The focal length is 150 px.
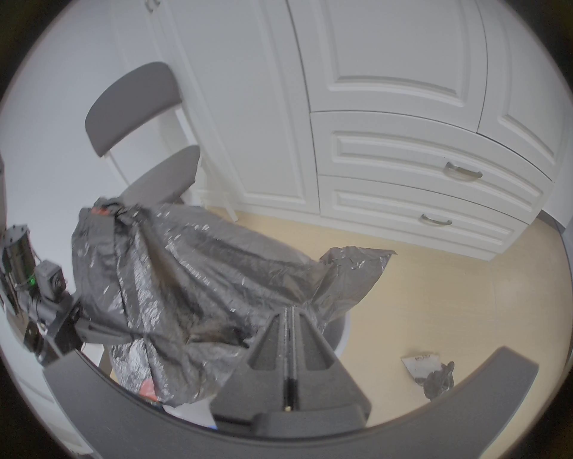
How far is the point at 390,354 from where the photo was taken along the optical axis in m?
0.313

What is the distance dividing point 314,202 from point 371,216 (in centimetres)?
20.8

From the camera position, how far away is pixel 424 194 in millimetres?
334

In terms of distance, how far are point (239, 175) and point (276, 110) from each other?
0.323 m

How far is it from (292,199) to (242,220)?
1.108 feet

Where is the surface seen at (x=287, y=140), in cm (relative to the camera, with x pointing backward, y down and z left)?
(-40.5, -25.7, -0.3)

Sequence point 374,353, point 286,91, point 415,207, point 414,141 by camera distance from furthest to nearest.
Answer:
point 415,207 > point 374,353 > point 286,91 > point 414,141

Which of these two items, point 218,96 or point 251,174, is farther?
point 251,174

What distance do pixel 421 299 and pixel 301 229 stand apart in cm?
53.9

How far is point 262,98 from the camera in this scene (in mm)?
325

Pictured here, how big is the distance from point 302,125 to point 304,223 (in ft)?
1.374

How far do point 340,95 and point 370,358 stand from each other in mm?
674

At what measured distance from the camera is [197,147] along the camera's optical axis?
0.442 m

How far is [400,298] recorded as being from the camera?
15.94 inches

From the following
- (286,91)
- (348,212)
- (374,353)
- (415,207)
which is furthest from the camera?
(348,212)

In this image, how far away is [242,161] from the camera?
0.538m

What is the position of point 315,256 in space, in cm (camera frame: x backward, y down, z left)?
(-58.2, 10.0, -11.4)

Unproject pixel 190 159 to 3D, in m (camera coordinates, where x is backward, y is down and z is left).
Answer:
(-0.338, -0.184, 0.249)

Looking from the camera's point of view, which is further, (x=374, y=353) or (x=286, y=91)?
(x=374, y=353)

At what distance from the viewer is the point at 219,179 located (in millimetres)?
680

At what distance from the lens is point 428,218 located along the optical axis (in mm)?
378

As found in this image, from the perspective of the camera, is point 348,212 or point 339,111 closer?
point 339,111

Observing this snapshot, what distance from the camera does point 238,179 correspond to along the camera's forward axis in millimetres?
631
